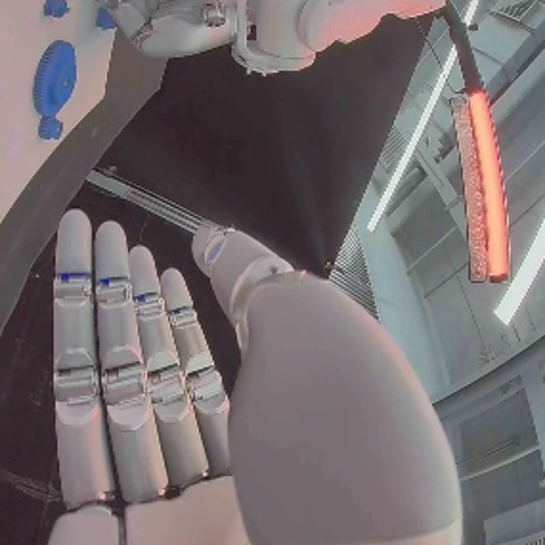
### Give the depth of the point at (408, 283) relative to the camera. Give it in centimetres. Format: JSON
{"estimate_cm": 248.2}

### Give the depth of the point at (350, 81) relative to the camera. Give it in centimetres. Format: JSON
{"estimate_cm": 97.4}

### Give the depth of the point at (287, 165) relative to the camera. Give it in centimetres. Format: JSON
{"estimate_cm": 112.3}

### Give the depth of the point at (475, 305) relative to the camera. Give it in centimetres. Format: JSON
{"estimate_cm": 201.1}

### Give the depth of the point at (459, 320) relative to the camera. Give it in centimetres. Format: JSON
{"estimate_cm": 209.8}

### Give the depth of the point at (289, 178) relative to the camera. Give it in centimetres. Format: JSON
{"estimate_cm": 115.3}

